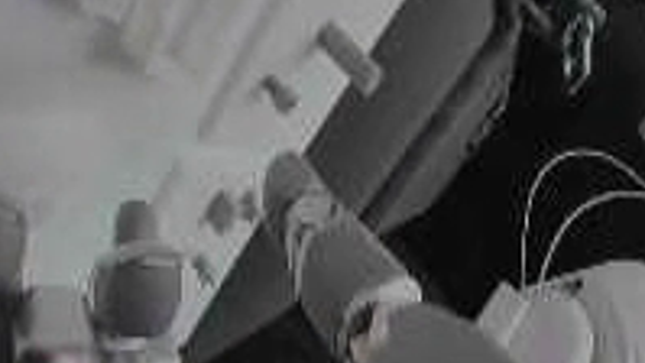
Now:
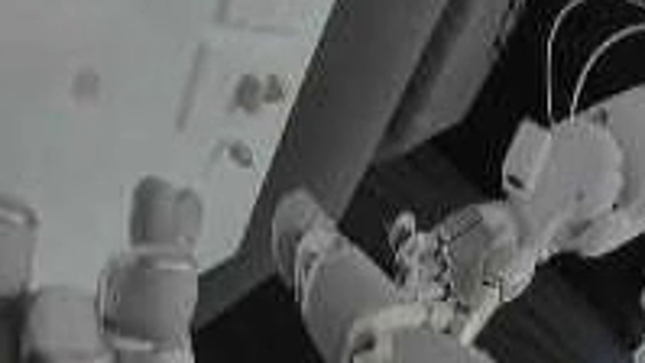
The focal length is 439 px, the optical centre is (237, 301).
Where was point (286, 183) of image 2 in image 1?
[244, 284]
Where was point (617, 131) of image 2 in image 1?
[589, 303]
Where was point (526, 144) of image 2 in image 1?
[502, 305]
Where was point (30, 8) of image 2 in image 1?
out of view
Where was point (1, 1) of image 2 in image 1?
out of view
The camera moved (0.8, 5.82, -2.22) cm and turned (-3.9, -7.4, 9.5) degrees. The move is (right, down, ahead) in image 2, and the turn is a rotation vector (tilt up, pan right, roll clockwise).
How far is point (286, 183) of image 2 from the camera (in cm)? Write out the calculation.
Match in image 1: (244, 284)
Lens distortion: too large to triangulate
Estimated depth ≈ 52.1 cm
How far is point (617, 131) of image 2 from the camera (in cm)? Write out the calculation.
Match in image 1: (589, 303)
Lens distortion: too large to triangulate
Estimated depth ≈ 31.1 cm
